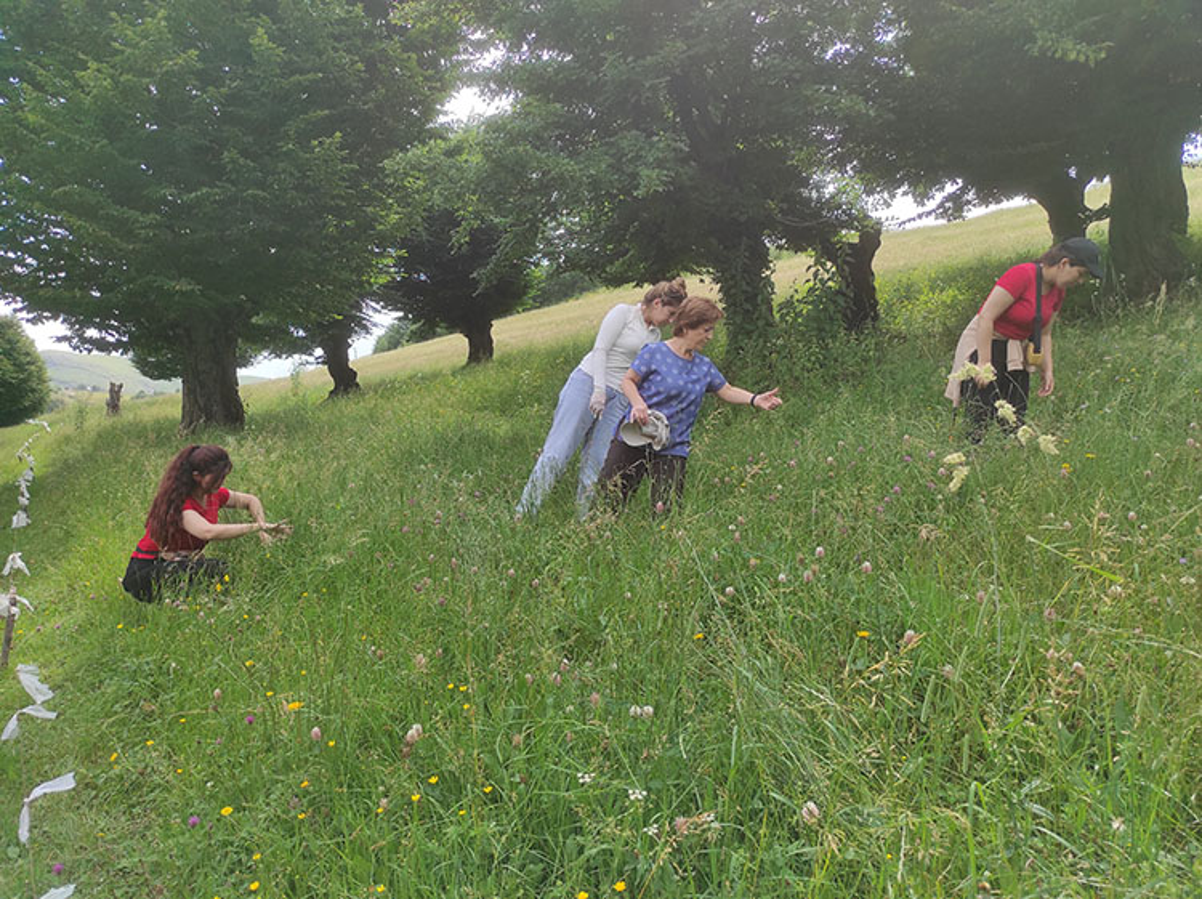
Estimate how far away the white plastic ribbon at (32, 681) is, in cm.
173.6
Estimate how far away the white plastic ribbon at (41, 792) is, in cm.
141.5
